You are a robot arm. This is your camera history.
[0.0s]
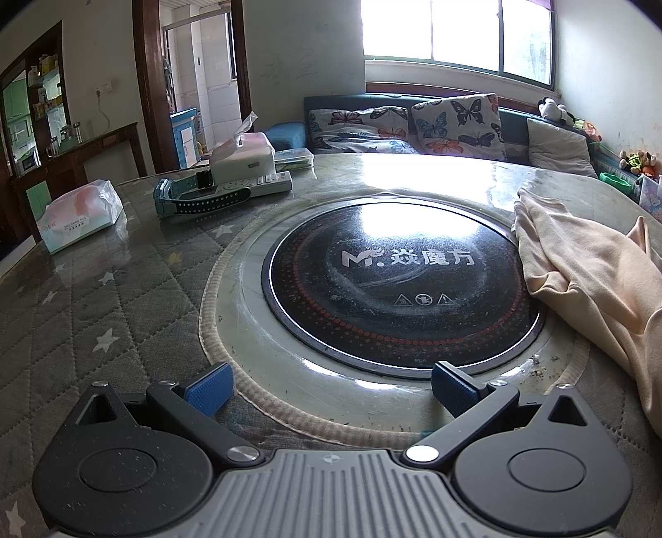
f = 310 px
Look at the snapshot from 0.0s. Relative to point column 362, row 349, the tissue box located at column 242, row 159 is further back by 19.6 cm.
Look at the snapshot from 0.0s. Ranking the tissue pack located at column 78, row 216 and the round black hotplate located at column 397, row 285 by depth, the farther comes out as the tissue pack.
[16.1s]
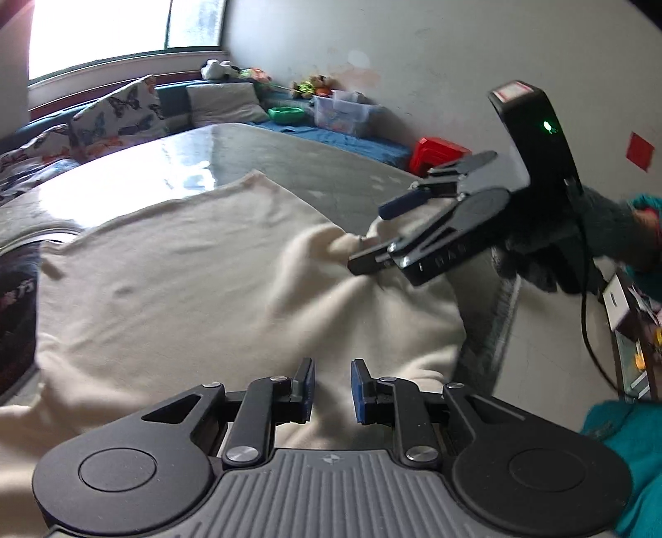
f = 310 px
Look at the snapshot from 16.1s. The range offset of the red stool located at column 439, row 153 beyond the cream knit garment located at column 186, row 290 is 141.9 cm.
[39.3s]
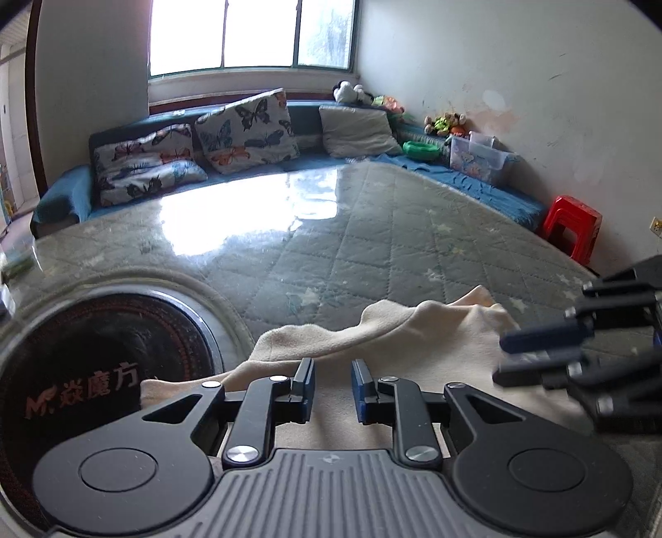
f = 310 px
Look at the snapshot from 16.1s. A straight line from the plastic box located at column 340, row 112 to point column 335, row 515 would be 226.4 cm long.
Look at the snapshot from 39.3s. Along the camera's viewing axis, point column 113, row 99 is 125.5 cm out.
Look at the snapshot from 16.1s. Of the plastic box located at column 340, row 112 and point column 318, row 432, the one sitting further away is the plastic box located at column 340, row 112.
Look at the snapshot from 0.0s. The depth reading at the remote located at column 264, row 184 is 36.3 cm.
